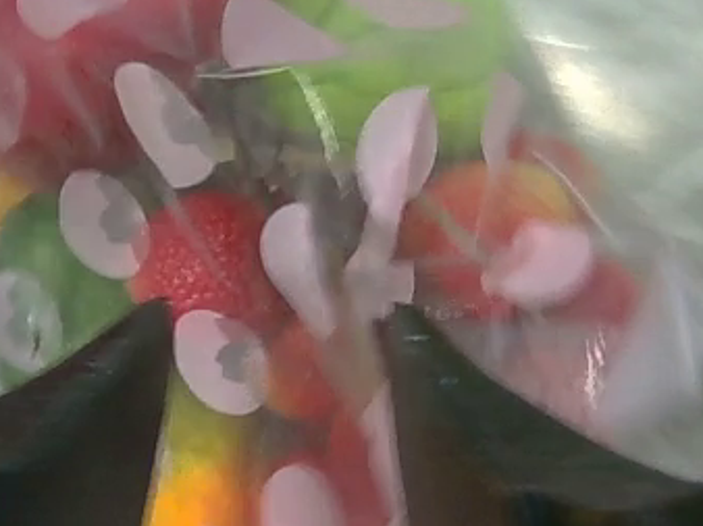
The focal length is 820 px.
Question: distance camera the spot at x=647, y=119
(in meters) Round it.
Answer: 0.26 metres

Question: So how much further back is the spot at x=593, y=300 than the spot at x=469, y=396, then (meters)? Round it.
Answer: 0.16 metres

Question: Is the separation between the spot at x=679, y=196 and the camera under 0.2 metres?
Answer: No

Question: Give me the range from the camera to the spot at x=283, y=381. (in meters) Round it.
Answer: 0.19 metres

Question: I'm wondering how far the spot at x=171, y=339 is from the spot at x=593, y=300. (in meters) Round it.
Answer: 0.15 metres

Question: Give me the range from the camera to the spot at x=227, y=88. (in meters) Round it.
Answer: 0.19 metres

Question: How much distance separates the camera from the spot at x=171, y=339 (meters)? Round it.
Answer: 0.15 metres

